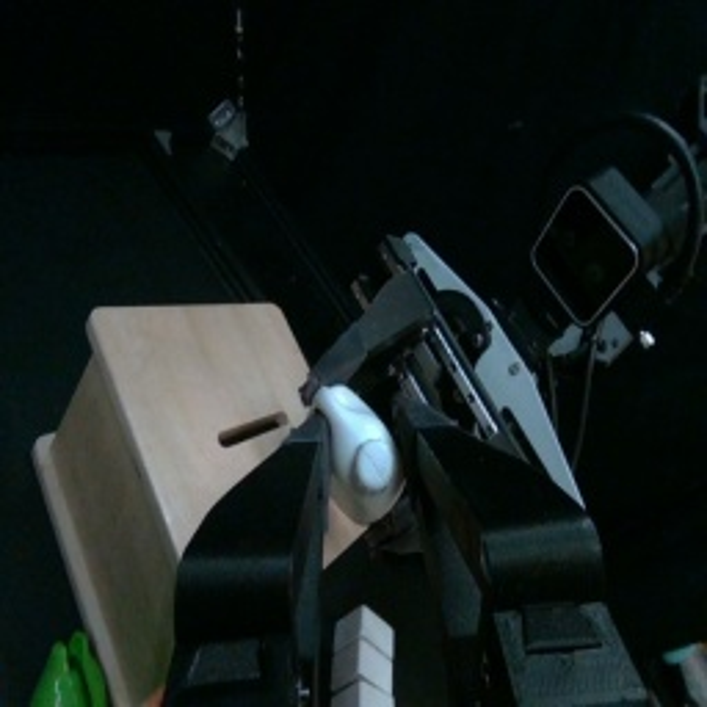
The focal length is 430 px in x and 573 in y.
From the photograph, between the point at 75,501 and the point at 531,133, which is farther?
the point at 531,133

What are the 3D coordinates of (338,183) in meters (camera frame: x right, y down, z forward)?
(-0.026, -0.202, 0.674)

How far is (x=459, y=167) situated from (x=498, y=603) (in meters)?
0.586

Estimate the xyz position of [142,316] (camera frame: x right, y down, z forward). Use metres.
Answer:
(-0.126, -0.018, 0.254)

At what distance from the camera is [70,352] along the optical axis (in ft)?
1.118

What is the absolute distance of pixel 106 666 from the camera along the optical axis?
24.3 centimetres

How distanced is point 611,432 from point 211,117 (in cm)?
66.0

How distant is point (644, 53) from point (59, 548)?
0.669m

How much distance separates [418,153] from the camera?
615mm

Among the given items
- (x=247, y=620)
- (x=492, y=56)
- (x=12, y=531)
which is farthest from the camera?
(x=492, y=56)

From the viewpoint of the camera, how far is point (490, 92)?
56.1 centimetres

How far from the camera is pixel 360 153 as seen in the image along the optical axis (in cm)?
64.8

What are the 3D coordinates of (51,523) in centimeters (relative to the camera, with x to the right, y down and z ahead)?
(-19.8, 8.2, 27.9)

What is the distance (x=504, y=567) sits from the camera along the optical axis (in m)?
0.071

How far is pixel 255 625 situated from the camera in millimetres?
69

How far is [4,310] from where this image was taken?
12.62 inches

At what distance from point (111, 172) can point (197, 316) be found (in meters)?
0.270

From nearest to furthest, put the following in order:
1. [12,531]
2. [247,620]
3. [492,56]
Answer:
[247,620] < [12,531] < [492,56]

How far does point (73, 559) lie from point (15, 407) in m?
0.097

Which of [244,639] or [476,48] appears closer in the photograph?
[244,639]

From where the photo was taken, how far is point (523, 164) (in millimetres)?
567

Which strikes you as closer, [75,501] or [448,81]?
[75,501]

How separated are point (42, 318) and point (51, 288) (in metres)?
0.026
